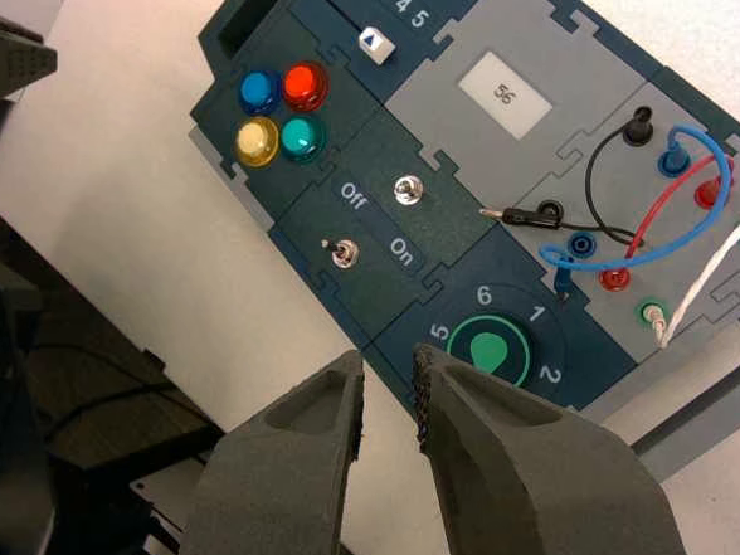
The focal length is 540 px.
- the surface at 471,16 vs the surface at 458,509 farther: surface at 471,16
- the surface at 480,454 vs the surface at 300,170 farther: surface at 300,170
- the surface at 358,18 vs the surface at 322,347 farther: surface at 322,347
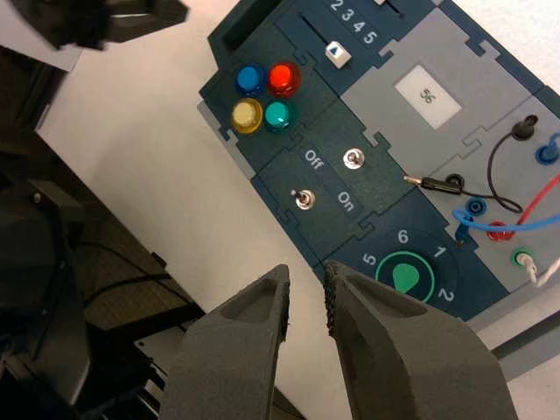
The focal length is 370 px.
- the surface at 186,235 vs the surface at 276,118 farther: surface at 186,235
- the surface at 137,300 vs the surface at 198,129 farther: surface at 137,300
- the surface at 556,322 vs the surface at 149,367 farther: surface at 149,367
